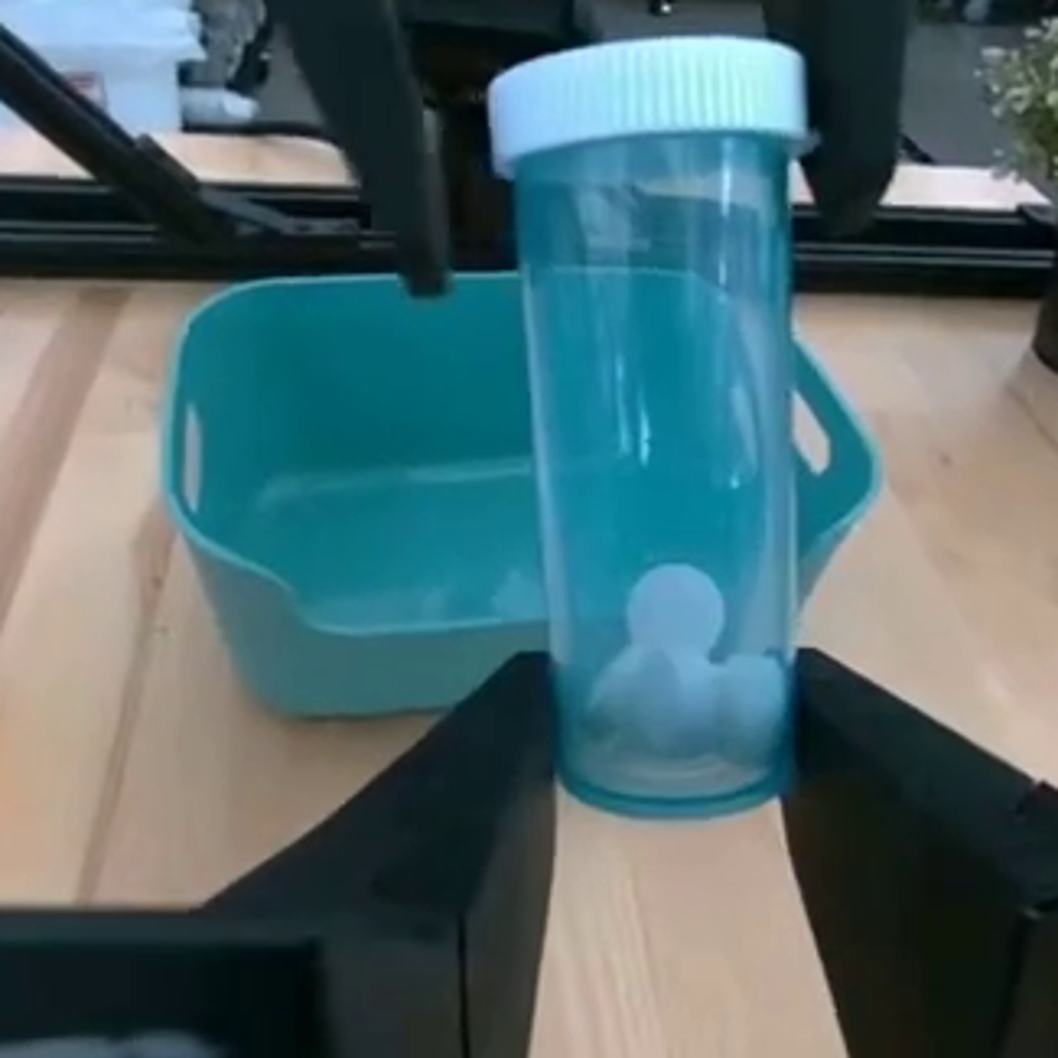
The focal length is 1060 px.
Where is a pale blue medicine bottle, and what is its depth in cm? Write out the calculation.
Location: (659, 476)
Edge pixels: (643, 39), (694, 815)
Size in pixels = sqrt((694 - 643)^2 + (815 - 39)^2) = 778 px
Physical size ≈ 6.7 cm
Distance from the camera = focal length * physical size / size in pixels = 1060 * 6.7 / 778 = 9.1 cm
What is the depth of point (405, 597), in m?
0.36
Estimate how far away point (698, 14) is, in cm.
348.9
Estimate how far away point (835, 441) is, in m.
0.33
